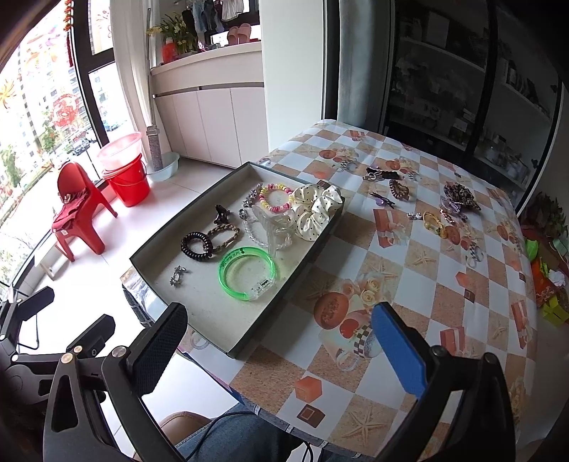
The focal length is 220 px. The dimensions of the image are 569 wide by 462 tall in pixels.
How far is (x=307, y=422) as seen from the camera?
0.576 ft

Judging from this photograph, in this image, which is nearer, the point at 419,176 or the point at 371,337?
the point at 371,337

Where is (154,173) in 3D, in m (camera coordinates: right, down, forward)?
(-0.968, -0.543, 1.445)

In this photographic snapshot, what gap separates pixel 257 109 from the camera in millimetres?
969

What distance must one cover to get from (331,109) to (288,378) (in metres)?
0.845

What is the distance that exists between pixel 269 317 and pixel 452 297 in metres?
0.284

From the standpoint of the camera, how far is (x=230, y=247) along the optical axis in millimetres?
324

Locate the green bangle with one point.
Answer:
(247, 273)

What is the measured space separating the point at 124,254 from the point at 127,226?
25.0 centimetres

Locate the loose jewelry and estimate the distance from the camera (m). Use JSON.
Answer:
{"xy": [432, 222], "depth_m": 0.354}

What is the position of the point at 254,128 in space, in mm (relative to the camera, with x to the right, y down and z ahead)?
(-136, -627, 1073)

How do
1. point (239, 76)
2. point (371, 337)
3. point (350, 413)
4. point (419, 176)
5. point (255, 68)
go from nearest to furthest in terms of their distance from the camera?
1. point (350, 413)
2. point (371, 337)
3. point (419, 176)
4. point (255, 68)
5. point (239, 76)

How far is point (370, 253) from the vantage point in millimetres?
320

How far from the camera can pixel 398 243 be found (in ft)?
1.075

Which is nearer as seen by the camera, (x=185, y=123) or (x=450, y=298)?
(x=450, y=298)

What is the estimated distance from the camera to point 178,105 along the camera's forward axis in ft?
3.922

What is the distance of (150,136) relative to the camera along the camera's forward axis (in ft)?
4.317

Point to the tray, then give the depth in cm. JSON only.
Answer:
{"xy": [210, 320], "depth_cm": 25.6}

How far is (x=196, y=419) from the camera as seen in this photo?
264 millimetres

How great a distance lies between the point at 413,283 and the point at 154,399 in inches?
37.47
